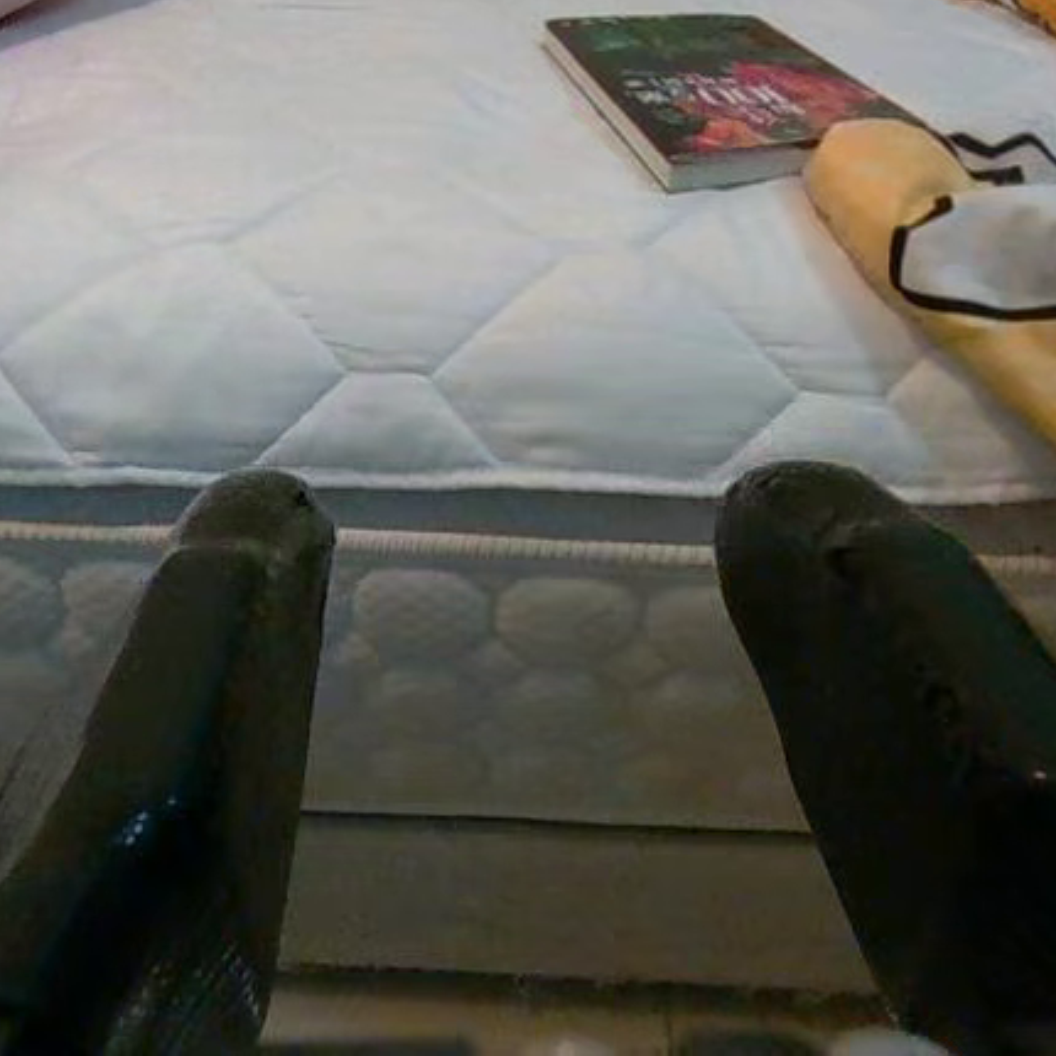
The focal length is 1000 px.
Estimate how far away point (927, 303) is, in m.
0.411
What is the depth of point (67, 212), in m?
0.490
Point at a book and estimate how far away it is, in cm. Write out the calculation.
Location: (720, 99)
Opposite edges: (593, 103), (892, 103)
Size in pixels = 892 - 593 = 299 px
True size ≈ 15.9 cm
Distance from the camera = focal length × true size / size in pixels = 1000 × 15.9 / 299 = 53.2 cm
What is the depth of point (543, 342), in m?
0.434
